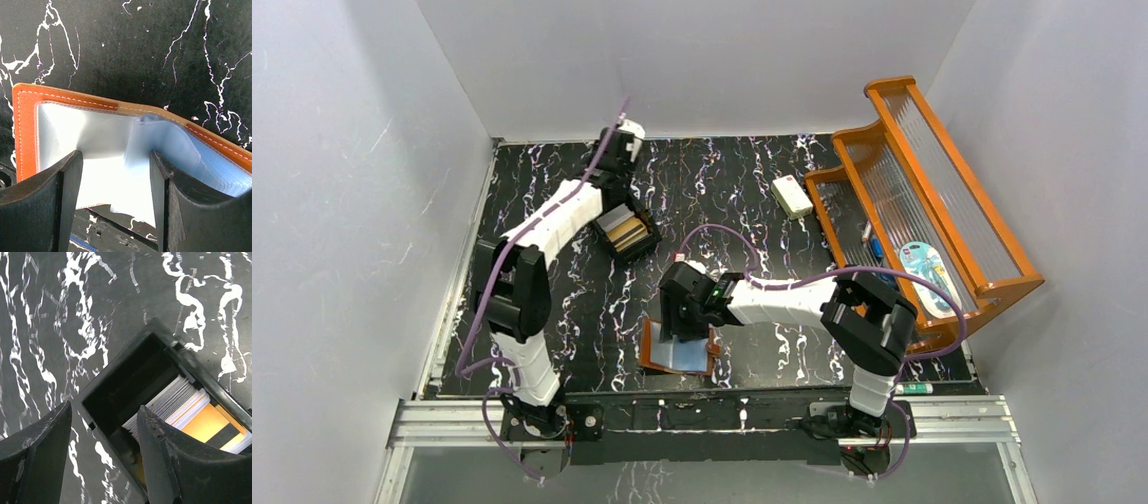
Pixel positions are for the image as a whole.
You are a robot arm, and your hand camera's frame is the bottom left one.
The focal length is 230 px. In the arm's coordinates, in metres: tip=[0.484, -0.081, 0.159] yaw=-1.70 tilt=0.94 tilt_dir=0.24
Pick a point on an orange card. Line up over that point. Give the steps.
Orange card: at (209, 422)
Where the gripper would land: (151, 393)
Gap right in the image: about 0.063 m
Gap up in the image: about -0.019 m
Image right, in the arm's axes = (cos(yaw), sin(yaw)) = (cos(-1.70), sin(-1.70)) = (-0.129, -0.992)
Image up, in the arm's axes = (-sin(yaw), cos(yaw)) = (0.992, -0.129)
Move = gap right * image right + gap up * image up = 0.063 * (-0.129, -0.992) + (-0.019) * (0.992, -0.129) = (-0.027, -0.060) m
Target = tip + move = (0.484, -0.081) + (-0.027, -0.060) = (0.457, -0.141) m
Length of the move = sqrt((-0.027)^2 + (-0.060)^2) = 0.066 m
Already lined up (within 0.02 m)? 0.066 >= 0.02, so no
